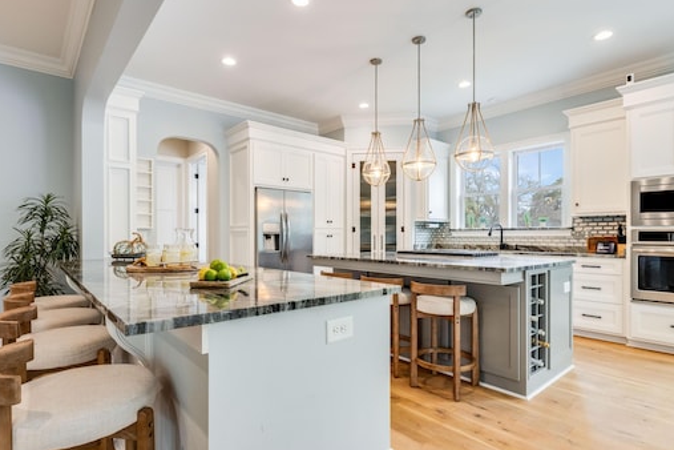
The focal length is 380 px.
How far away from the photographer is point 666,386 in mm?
2716

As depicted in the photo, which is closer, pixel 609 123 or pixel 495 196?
pixel 609 123

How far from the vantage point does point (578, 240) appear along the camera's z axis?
4.49m

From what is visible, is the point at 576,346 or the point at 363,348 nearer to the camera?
the point at 363,348

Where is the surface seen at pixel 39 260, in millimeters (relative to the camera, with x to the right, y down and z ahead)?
(-2749, 328, 3477)

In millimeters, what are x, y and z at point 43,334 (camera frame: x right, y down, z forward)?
(-1342, 502, 1712)

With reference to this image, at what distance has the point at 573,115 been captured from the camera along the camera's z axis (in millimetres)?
4298

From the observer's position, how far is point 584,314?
402 centimetres

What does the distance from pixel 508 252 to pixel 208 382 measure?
4.56 m

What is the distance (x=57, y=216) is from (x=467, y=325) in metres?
3.98

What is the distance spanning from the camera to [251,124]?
4650mm

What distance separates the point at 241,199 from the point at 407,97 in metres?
2.48

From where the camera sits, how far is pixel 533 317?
8.75 feet

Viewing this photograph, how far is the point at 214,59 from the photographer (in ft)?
12.4

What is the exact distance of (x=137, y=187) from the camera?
428cm

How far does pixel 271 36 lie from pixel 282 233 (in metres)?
2.31

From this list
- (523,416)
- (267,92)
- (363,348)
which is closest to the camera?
(363,348)

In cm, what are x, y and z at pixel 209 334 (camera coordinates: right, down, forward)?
(-37, 32, 109)

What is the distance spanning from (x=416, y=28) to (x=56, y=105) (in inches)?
143

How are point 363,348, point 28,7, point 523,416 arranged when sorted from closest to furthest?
1. point 363,348
2. point 523,416
3. point 28,7

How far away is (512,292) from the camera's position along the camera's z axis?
102 inches

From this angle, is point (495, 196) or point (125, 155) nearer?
point (125, 155)

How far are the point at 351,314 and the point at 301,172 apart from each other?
3.82 m
